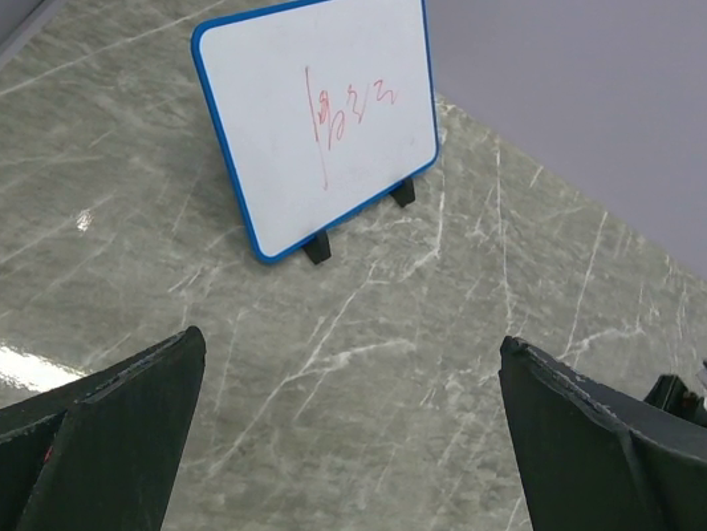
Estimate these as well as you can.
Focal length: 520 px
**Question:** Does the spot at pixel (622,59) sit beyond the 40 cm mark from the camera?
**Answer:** yes

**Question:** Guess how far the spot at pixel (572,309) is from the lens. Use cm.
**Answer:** approx. 72.6 cm

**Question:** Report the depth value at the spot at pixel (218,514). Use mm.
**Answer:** approx. 416 mm

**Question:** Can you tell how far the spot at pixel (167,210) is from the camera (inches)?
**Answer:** approx. 19.6 in

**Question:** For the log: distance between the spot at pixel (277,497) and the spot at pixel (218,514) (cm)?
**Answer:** approx. 5.2 cm

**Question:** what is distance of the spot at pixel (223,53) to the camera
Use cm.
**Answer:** approx. 42.0 cm

